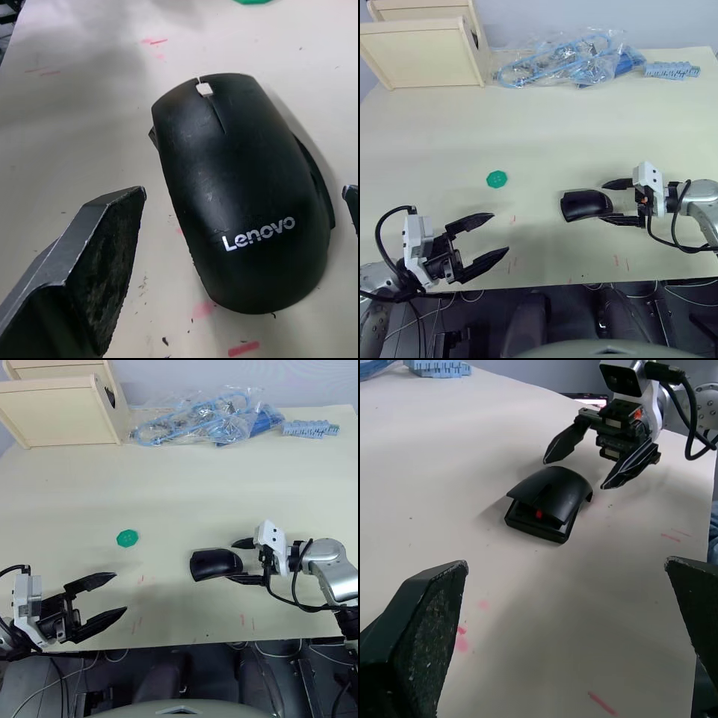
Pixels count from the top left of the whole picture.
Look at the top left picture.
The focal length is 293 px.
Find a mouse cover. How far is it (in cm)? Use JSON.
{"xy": [235, 197], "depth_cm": 11.5}
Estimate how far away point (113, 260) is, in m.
0.07
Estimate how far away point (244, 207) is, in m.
0.11
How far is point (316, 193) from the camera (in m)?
0.12
